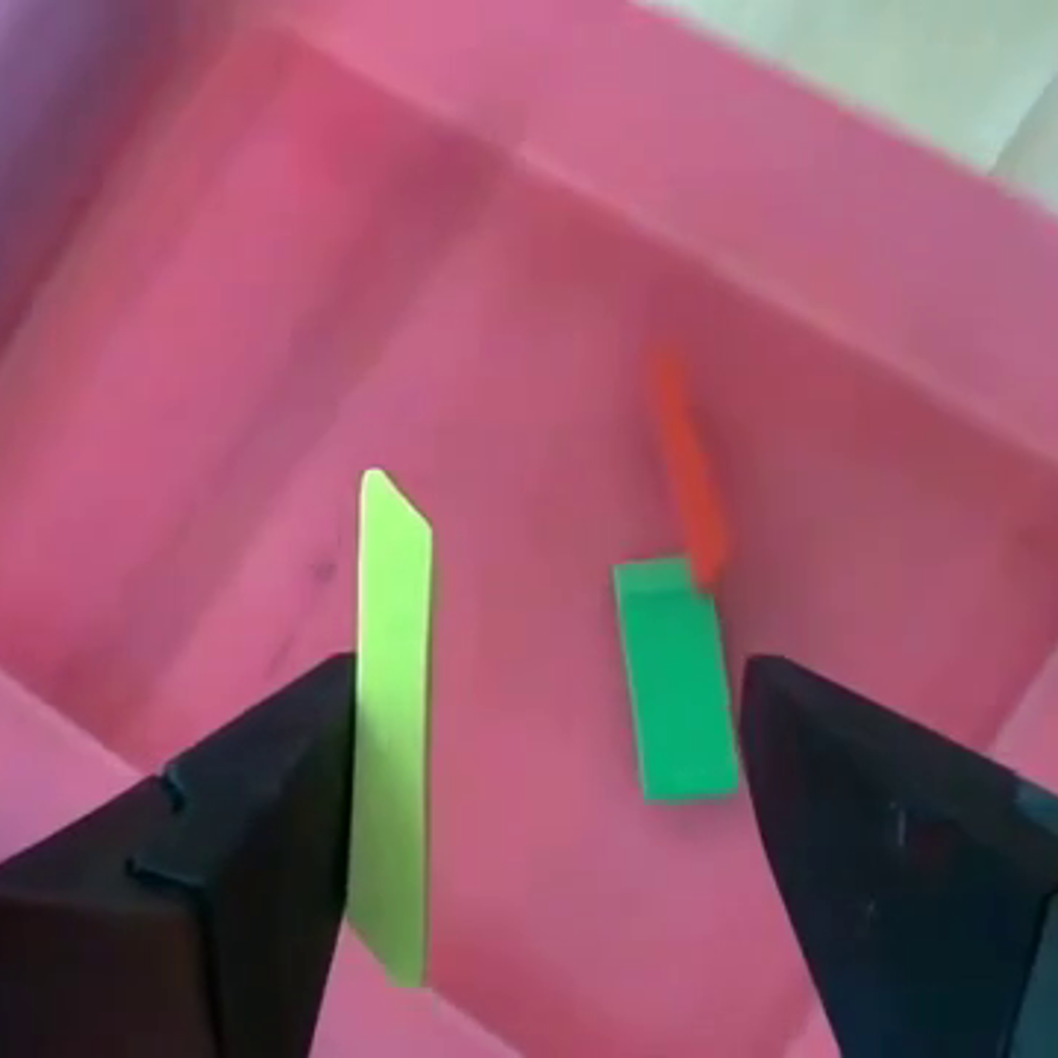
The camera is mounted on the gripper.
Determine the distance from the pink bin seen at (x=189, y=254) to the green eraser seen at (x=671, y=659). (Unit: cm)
14.6 cm
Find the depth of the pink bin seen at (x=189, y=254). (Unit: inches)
8.9 in
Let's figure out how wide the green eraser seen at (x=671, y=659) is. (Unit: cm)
1.9 cm
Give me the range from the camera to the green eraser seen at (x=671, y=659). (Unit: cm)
19.7 cm
